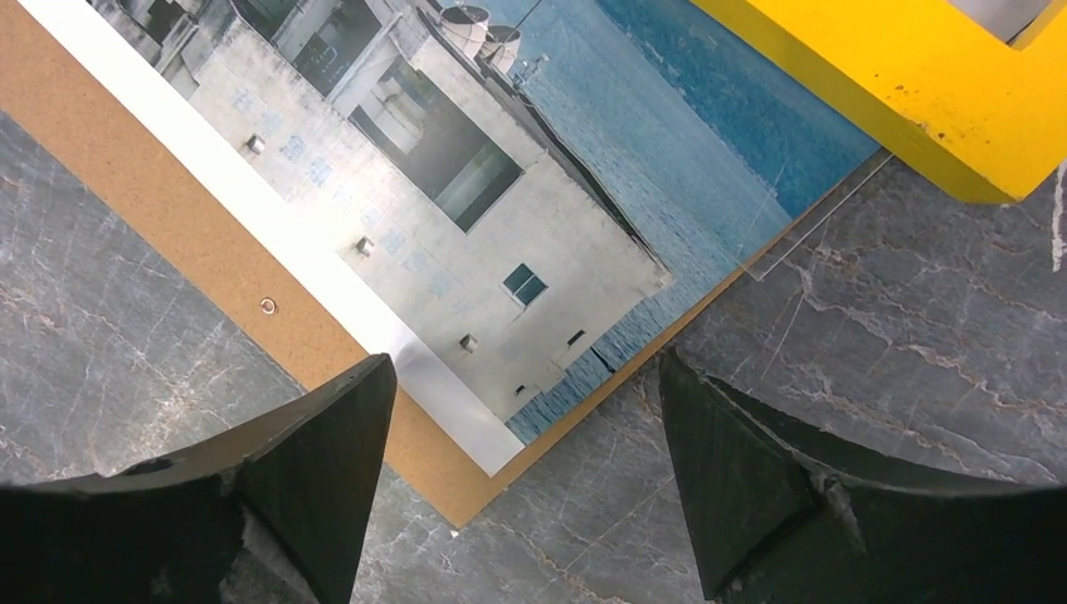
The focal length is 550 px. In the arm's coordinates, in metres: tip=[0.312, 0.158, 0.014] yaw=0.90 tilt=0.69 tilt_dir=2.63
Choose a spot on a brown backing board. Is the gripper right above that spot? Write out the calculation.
Brown backing board: at (57, 101)
Spot straight below the gripper: (526, 361)
Gap right in the image ≈ -0.137 m
Gap up in the image ≈ 0.073 m
Image right, in the arm's axes = (cos(yaw), sin(yaw)) = (cos(0.90), sin(0.90)) = (0.622, 0.783)
Image up, in the arm's axes = (-sin(yaw), cos(yaw)) = (-0.783, 0.622)
Move = gap right · image right + gap up · image up = -0.137 · (0.622, 0.783) + 0.073 · (-0.783, 0.622) = (-0.142, -0.062) m
Goal = tip + move = (0.312, 0.158) + (-0.142, -0.062) = (0.170, 0.096) m
Length of the move = √((-0.142)² + (-0.062)²) = 0.155 m
Lined up (within 0.02 m)? 0.155 ≥ 0.02, so no
